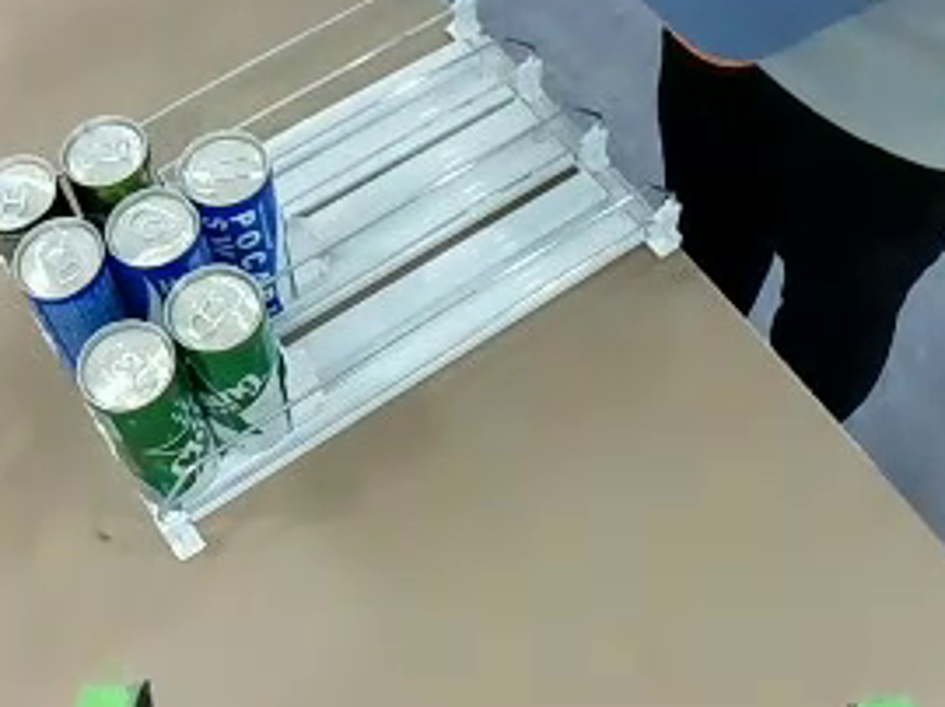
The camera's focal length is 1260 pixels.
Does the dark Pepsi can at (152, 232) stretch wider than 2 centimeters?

Yep.

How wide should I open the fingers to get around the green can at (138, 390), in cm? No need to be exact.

In reality, the green can at (138, 390) is 5 centimeters wide.

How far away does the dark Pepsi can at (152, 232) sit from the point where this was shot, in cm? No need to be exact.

The estimated depth of the dark Pepsi can at (152, 232) from the camera is 66 centimeters.

